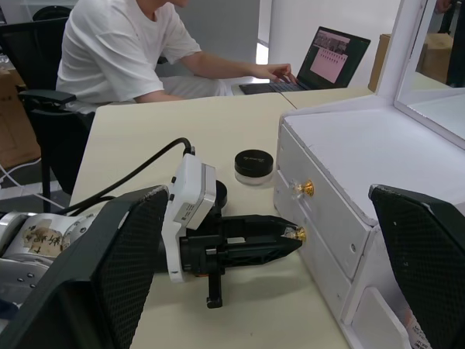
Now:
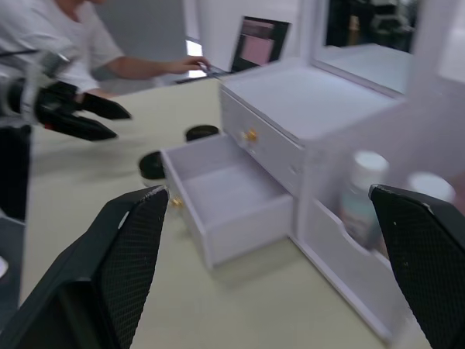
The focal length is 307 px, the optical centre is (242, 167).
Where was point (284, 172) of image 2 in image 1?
[341, 246]
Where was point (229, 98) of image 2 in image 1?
[289, 136]
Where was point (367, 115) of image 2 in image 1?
[464, 199]
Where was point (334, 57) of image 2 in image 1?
[423, 102]
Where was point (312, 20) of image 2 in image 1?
[403, 56]
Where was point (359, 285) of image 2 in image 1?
out of view
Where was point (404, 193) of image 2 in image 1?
on the gripper
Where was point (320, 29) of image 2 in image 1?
[411, 67]
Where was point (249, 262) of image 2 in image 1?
[281, 337]
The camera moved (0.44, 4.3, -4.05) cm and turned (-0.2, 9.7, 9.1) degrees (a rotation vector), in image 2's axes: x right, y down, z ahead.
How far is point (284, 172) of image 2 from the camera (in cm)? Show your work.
Match in image 1: (341, 246)
Lens distortion: small
With the camera's turn undone = (341, 246) rotated by (0.2, -9.7, -9.1) degrees = (297, 230)
Parallax in y = 230 - 172 = 58 px
Pixels from centre = 230 - 167 = 63 px
Depth = (focal length * move down - pixels from centre * move ahead) / parallax = (307 * 4.3 - 63 * (-4.05)) / 58 = (1320.1 - (-255.15)) / 58 = 1575.25 / 58 = 27.2 cm
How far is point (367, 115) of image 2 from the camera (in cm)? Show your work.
Match in image 1: (464, 199)
Lens distortion: small
With the camera's turn undone = (464, 199) rotated by (0.2, -9.7, -9.1) degrees = (395, 167)
Parallax in y = 167 - 115 = 52 px
Pixels from centre = 167 - 167 = 0 px
Depth = (focal length * move down - pixels from centre * move ahead) / parallax = (307 * 4.3 - 0 * (-4.05)) / 52 = (1320.1 - 0) / 52 = 1320.1 / 52 = 25.4 cm
